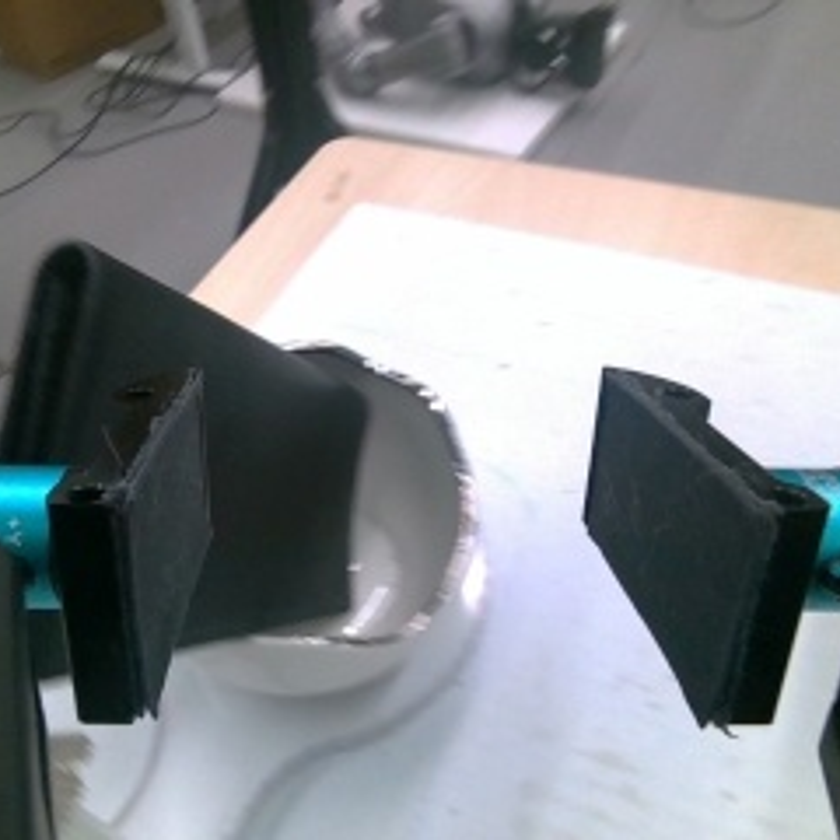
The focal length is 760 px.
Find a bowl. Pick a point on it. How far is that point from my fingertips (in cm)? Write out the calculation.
Where the fingertips would meet: pixel (397, 470), depth ~ 11.4 cm
Bowl: pixel (418, 558), depth ~ 33.3 cm
Ahead = object depth - fingertip depth = 33.3 - 11.4 = 21.9 cm
Right of the fingertips ~ 2.8 cm
Down from the fingertips ~ 5.3 cm
Straight-line distance = sqrt(ahead**2 + right**2 + down**2) = sqrt(21.9**2 + 2.8**2 + 5.3**2) = 22.7 cm
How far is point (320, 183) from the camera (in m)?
0.596
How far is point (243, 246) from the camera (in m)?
0.556
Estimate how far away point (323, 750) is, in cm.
30.2
